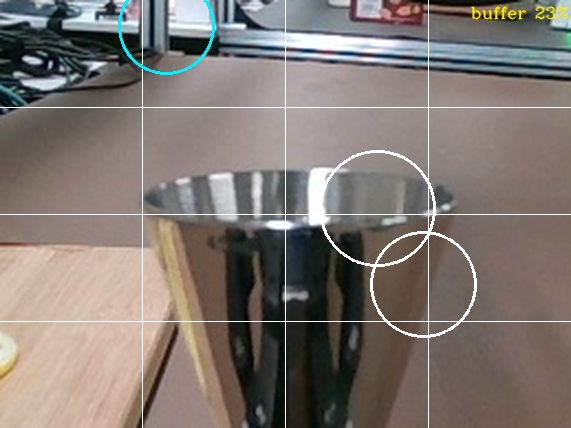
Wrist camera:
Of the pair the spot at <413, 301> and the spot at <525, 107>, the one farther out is the spot at <525, 107>.
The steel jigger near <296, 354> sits 4 inches from the camera.
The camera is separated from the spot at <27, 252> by 19 inches.
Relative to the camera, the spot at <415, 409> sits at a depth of 14 inches.
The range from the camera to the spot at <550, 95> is 50 inches.
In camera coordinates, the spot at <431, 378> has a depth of 15 inches.
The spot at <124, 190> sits 26 inches from the camera.
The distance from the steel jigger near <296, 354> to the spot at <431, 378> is 12 inches.
